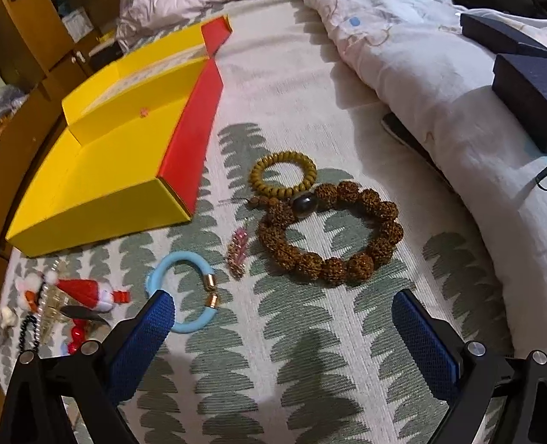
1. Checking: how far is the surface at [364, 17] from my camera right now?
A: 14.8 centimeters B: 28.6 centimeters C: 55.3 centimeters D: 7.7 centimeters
B
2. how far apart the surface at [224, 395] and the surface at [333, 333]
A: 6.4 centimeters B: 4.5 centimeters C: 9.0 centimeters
C
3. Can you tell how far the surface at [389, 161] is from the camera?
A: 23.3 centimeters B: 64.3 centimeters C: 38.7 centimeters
A
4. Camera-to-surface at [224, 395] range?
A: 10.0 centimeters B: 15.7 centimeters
B
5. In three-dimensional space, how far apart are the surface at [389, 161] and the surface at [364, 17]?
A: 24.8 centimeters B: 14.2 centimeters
A
